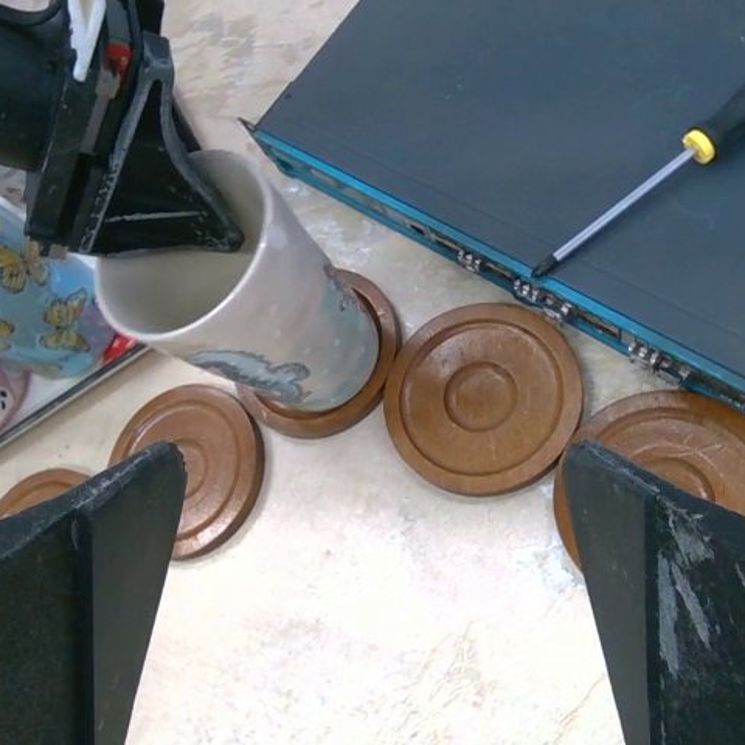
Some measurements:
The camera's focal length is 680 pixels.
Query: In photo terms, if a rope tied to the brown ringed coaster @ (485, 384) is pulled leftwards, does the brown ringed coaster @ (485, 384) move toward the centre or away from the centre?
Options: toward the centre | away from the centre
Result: toward the centre
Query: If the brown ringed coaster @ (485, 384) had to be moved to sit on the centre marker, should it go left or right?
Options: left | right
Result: left
